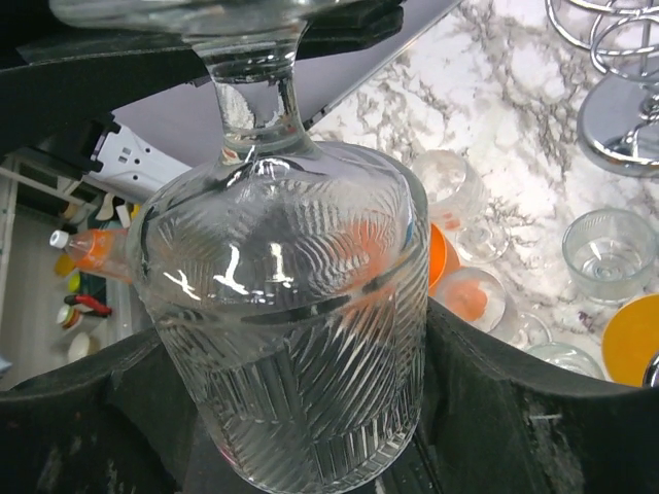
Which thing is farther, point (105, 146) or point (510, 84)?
point (510, 84)

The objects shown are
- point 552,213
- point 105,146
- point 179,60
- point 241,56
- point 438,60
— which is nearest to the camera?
point 241,56

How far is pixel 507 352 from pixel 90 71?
4.33 inches

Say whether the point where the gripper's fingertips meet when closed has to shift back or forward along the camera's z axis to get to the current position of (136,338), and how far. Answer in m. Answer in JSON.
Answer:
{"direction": "back", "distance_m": 0.049}

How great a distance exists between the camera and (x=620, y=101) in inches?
18.02

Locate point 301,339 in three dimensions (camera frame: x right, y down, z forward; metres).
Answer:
(-0.006, 0.016, 0.072)

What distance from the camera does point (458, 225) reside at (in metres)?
0.401

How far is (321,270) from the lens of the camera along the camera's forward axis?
0.229 ft

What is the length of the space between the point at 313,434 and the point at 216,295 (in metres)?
0.041

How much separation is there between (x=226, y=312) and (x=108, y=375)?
0.097 feet

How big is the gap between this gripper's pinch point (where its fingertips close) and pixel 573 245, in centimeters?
30.9

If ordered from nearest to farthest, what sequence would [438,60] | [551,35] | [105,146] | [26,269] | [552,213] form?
[105,146] < [552,213] < [551,35] < [438,60] < [26,269]

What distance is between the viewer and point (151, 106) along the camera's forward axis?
69.1cm

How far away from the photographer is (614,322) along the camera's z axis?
0.281m

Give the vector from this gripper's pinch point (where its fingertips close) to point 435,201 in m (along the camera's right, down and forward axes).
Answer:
(0.100, -0.064, 0.221)

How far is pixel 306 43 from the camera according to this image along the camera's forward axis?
2.96 inches

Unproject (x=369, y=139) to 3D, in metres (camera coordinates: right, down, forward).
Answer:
(0.061, -0.185, 0.676)

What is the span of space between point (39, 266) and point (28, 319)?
0.360m

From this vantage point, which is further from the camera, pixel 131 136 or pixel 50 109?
pixel 131 136

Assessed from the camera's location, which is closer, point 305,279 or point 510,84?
point 305,279

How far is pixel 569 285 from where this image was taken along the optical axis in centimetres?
44.6

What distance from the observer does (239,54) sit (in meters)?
0.066

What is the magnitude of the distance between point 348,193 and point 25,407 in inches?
2.20

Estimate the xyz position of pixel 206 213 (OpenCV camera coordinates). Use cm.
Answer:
(-2.4, -0.7, 7.6)

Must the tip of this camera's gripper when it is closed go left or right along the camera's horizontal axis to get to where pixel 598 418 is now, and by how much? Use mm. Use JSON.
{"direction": "right", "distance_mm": 30}

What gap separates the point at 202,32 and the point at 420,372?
0.257ft

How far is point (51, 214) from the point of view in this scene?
105.94 inches
